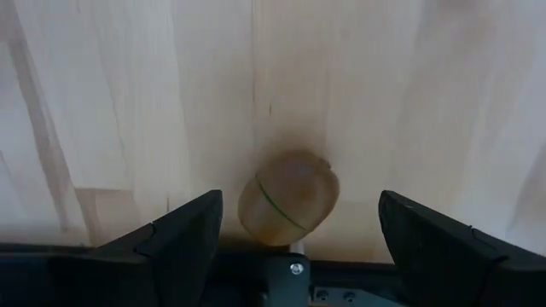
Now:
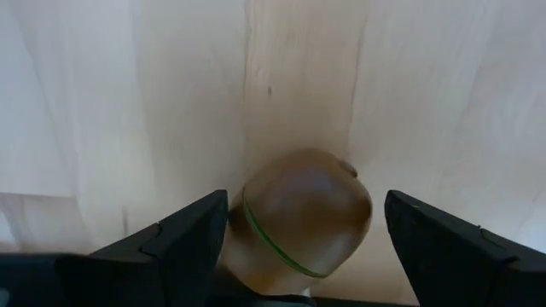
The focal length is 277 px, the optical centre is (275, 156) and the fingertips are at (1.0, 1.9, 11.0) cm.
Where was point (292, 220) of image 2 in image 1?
[288, 199]
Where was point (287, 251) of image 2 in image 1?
[284, 213]
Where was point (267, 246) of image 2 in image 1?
[273, 210]
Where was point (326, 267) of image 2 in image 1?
[310, 224]
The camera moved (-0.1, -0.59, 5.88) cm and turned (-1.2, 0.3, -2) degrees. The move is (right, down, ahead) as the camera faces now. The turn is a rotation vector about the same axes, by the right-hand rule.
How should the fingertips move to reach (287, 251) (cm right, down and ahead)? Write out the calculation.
In image 1: (284, 213)
Lens distortion: small
Corrected for the turn = (284, 213) rotated by (1.2, -0.3, 2) degrees = (281, 207)
Disparity in y = 207 - 251 = -44 px
Pixels from centre = 207 - 156 = 51 px
Depth = (focal length × move down - pixels from centre × move ahead) / disparity = (277 × (-0.59) - 51 × 5.88) / (-44) = (-163.43 - 299.88) / (-44) = -463.31 / (-44) = 10.5 cm
Right of the camera = (x - centre x) × depth / focal length = (287 - 275) × 10.5 / 277 = 0.5 cm
Down from the camera = (y - centre y) × depth / focal length = (251 - 156) × 10.5 / 277 = 3.6 cm
From the fingertips = (right, down, depth) - fingertips = (0.5, 3.6, 10.5) - (1.0, 1.9, 11.0) = (-0.5, 1.7, -0.5) cm
Would the fingertips close on that exact spot? maybe
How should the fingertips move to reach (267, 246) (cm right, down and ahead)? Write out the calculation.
In image 1: (273, 210)
Lens distortion: small
Corrected for the turn = (273, 210) rotated by (1.2, -0.3, 2) degrees = (270, 204)
Disparity in y = 204 - 246 = -42 px
Pixels from centre = 204 - 156 = 48 px
Depth = (focal length × move down - pixels from centre × move ahead) / disparity = (277 × (-0.59) - 48 × 5.88) / (-42) = (-163.43 - 282.24) / (-42) = -445.67 / (-42) = 10.6 cm
Right of the camera = (x - centre x) × depth / focal length = (267 - 275) × 10.6 / 277 = -0.3 cm
Down from the camera = (y - centre y) × depth / focal length = (246 - 156) × 10.6 / 277 = 3.4 cm
From the fingertips = (right, down, depth) - fingertips = (-0.3, 3.4, 10.6) - (1.0, 1.9, 11.0) = (-1.3, 1.5, -0.4) cm
Would the fingertips close on that exact spot? maybe
